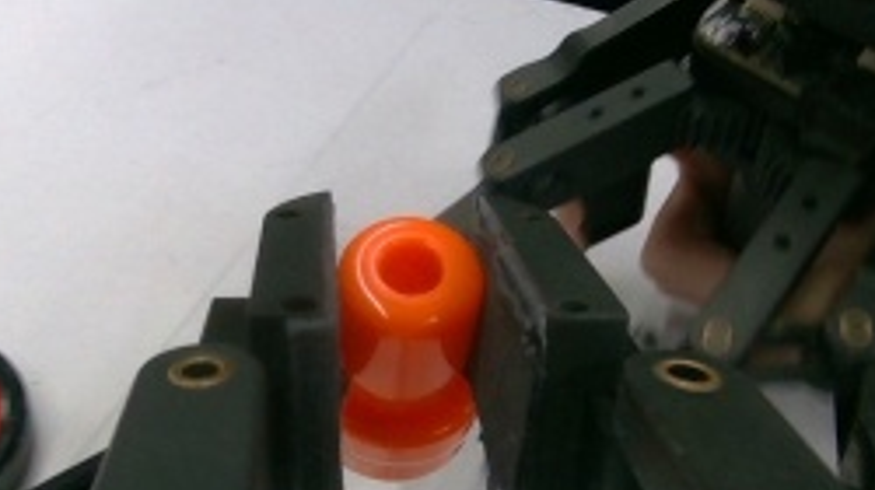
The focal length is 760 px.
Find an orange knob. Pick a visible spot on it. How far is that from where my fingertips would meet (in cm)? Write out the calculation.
Where the fingertips would meet: at (383, 299), depth ≈ 10.8 cm
Orange knob: at (407, 264), depth ≈ 9.9 cm
Forward = object depth - fingertip depth = 9.9 - 10.8 = -0.9 cm
Right of the fingertips ≈ 0.3 cm
Down from the fingertips ≈ -0.4 cm
Straight-line distance = √(forward² + right² + down²) = √((-0.9)² + 0.3² + (-0.4)²) = 1.0 cm
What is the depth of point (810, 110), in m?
0.15
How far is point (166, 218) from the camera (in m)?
0.27
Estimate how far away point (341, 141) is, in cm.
31.5
